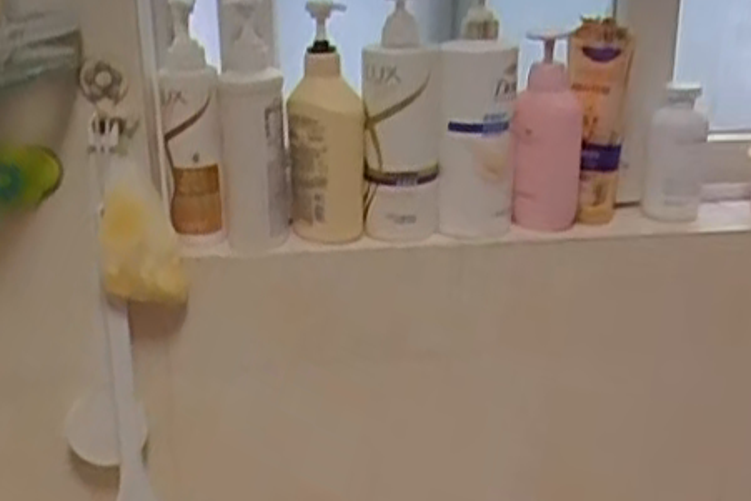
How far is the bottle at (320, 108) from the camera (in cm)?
89.6
